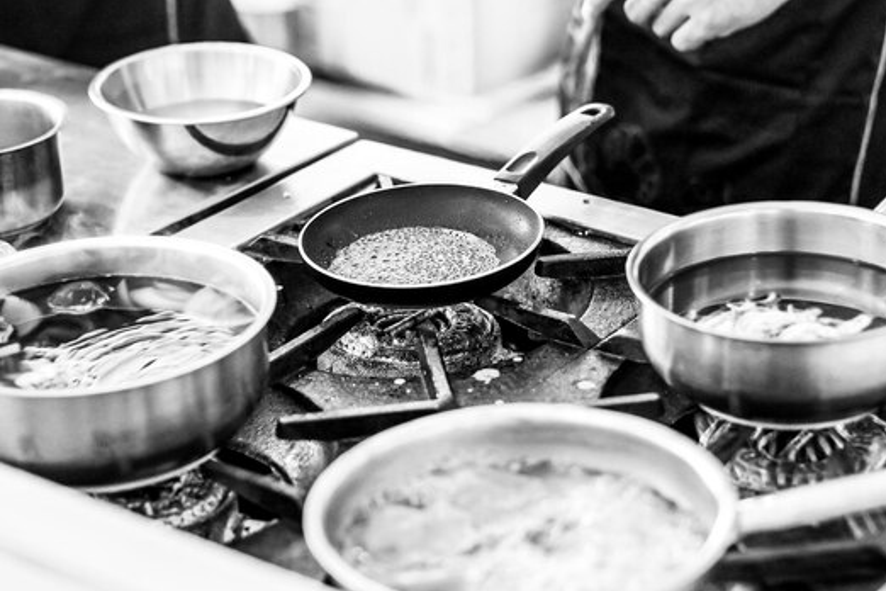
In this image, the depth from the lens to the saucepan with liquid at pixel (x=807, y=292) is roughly 1.56 m.
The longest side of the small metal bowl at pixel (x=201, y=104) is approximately 0.18 m.
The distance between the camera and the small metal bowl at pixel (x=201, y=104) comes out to 1.97 m.
